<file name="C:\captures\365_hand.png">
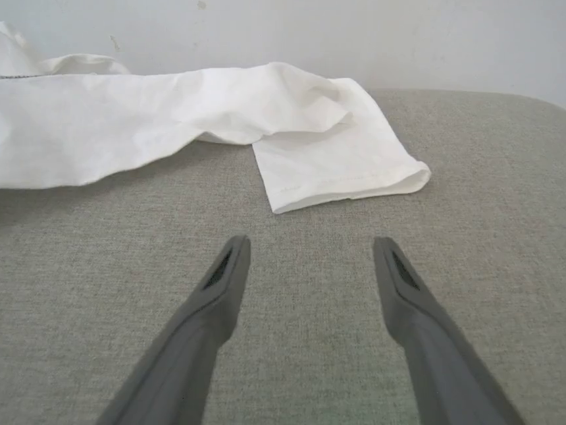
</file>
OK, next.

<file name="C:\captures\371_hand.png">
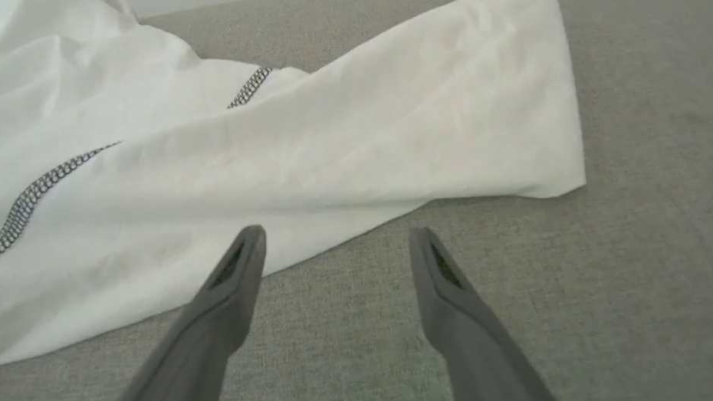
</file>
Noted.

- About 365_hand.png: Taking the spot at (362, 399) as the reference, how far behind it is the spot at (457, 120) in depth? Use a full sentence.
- The depth of the spot at (457, 120) exceeds that of the spot at (362, 399) by 0.147 m.
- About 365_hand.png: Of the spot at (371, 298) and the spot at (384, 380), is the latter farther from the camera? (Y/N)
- N
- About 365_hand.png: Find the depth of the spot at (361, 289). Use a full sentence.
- Judging by eye, the spot at (361, 289) is 0.155 m from the camera.
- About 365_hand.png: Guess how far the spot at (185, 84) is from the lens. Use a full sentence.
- The distance from the camera to the spot at (185, 84) is 0.249 m.
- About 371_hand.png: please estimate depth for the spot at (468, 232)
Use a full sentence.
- The range from the camera to the spot at (468, 232) is 0.157 m.
